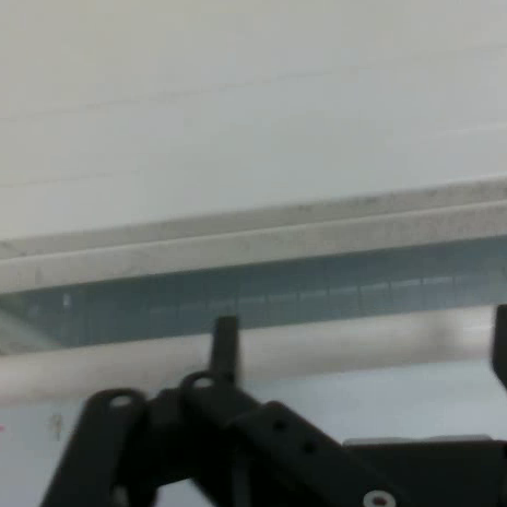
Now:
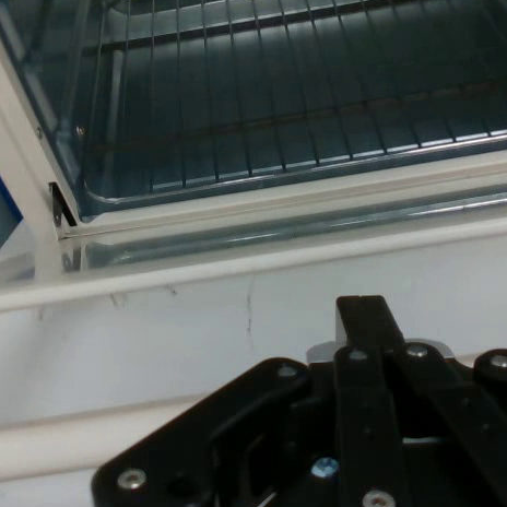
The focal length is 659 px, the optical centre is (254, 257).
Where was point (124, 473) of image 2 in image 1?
on the gripper
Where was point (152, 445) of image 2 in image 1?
on the gripper
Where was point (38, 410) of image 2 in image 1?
out of view
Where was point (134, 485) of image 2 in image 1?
on the gripper
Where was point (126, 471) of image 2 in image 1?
on the gripper
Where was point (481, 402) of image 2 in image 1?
on the gripper
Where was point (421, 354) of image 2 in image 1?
on the gripper
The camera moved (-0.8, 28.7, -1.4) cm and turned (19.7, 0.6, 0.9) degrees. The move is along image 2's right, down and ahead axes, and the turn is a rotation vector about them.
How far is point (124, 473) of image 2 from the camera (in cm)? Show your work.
Same point in image 1: it moves with the camera, so can't triangulate
Estimated depth ≈ 11.0 cm
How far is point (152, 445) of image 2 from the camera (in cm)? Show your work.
Same point in image 1: it moves with the camera, so can't triangulate
Estimated depth ≈ 11.8 cm
